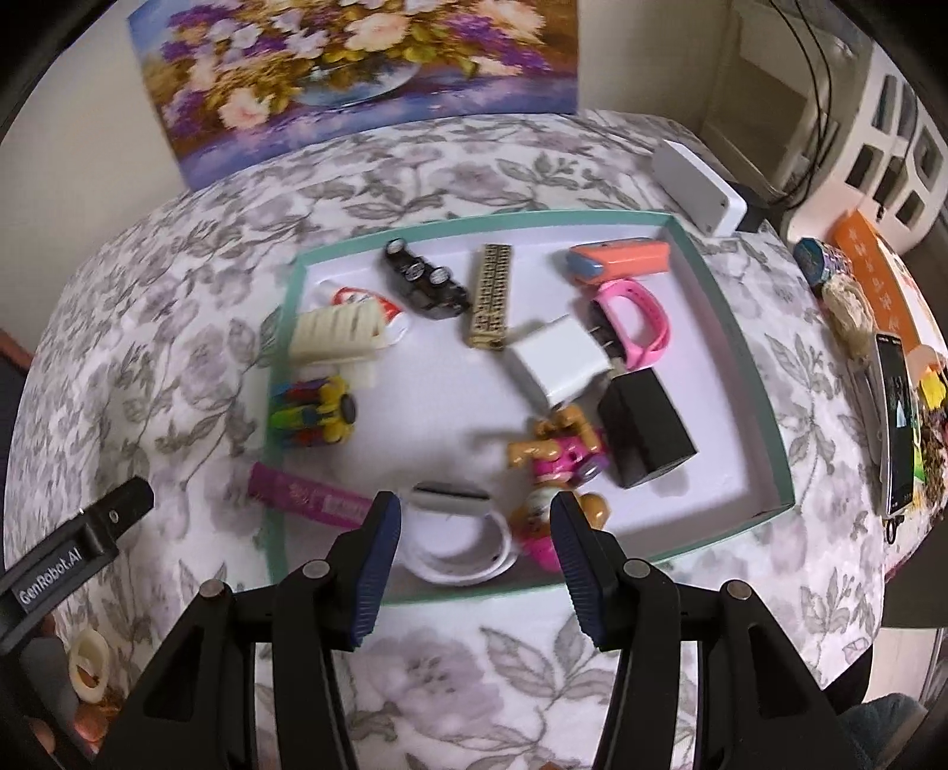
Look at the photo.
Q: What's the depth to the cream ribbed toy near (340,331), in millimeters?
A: 176 mm
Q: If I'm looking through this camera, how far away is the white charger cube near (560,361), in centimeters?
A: 18.2 cm
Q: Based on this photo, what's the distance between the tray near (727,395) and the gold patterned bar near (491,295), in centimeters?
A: 16.8 cm
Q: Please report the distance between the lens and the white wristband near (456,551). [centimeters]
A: 17.7 cm
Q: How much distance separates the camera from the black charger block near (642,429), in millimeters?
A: 153 mm
